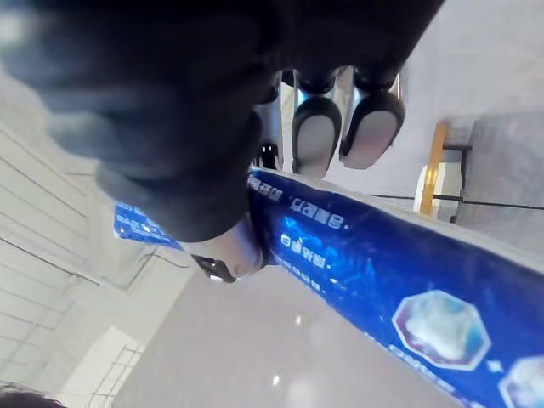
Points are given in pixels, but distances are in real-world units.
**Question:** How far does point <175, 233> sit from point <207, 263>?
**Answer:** 22 millimeters.

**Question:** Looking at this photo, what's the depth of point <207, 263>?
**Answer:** 92 millimeters.

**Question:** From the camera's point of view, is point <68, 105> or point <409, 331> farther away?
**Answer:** Point <409, 331>.

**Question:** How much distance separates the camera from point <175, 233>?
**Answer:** 75 millimeters.

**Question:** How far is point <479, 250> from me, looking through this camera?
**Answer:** 65 millimeters.

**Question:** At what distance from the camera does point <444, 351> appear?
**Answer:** 65 millimeters.

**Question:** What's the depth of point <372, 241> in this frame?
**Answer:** 76 millimeters.

